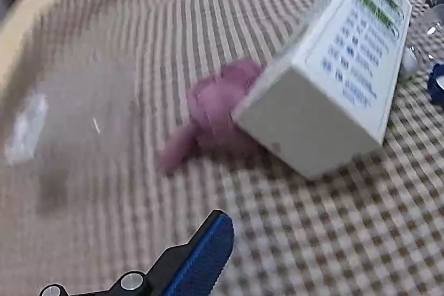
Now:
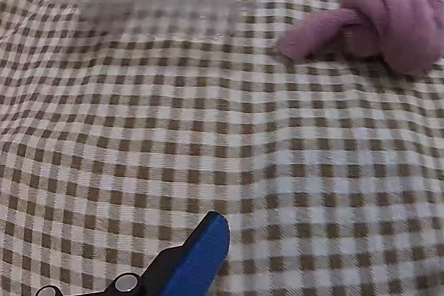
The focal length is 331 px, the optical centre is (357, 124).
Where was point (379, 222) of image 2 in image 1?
[239, 279]
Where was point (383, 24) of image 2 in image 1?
[209, 128]
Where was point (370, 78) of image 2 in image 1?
[227, 165]
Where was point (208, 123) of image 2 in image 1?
[129, 236]
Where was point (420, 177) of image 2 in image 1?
[269, 237]
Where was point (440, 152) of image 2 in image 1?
[287, 209]
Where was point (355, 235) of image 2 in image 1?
[224, 293]
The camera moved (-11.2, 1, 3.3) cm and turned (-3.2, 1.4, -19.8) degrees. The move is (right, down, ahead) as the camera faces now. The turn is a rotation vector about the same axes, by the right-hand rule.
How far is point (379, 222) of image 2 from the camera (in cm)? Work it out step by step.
Match in image 1: (239, 279)
Lens distortion: too large to triangulate
Estimated depth ≈ 14.6 cm
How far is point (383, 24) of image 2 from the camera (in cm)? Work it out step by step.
Match in image 1: (209, 128)
Lens distortion: too large to triangulate
Estimated depth ≈ 17.4 cm
